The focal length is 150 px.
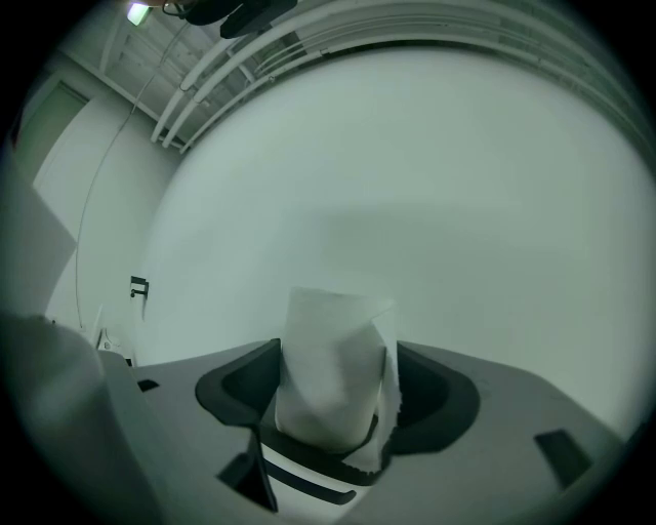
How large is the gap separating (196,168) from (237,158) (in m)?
0.595

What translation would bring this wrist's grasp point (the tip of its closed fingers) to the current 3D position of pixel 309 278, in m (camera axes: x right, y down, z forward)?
(-0.017, -0.033, 0.074)

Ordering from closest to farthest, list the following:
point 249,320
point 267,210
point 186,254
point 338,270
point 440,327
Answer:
1. point 440,327
2. point 338,270
3. point 249,320
4. point 267,210
5. point 186,254

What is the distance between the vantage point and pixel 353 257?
165 mm

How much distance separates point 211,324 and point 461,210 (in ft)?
1.371

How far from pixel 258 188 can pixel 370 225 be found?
0.228 m

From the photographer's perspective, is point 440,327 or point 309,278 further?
point 309,278

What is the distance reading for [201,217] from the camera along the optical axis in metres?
0.364

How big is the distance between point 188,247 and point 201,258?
0.436ft

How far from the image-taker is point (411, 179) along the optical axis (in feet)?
0.512

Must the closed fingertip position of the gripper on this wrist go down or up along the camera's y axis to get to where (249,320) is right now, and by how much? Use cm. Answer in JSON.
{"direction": "down", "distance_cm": 3.4}

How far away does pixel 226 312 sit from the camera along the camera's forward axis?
22.9 centimetres

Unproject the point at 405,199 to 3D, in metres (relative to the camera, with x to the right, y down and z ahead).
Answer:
(0.084, -0.068, 0.155)

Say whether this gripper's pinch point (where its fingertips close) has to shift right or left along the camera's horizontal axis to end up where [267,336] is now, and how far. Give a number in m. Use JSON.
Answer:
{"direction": "left", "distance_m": 0.077}

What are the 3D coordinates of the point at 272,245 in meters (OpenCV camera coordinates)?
(-0.083, -0.022, 0.215)

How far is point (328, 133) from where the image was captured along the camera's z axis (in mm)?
229

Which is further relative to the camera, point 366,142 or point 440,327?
point 366,142

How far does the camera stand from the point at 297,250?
0.195m

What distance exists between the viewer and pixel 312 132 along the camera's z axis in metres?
0.249

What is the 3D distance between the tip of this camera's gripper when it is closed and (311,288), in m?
0.074

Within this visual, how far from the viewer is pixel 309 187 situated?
0.212 m

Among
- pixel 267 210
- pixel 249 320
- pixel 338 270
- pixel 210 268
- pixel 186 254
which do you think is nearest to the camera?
pixel 338 270

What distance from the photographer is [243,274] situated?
227 mm

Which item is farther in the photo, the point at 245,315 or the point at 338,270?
the point at 245,315

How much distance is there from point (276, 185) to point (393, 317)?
26.2cm

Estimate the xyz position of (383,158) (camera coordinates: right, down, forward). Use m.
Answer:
(0.071, -0.135, 0.175)

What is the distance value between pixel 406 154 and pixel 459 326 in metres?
0.206
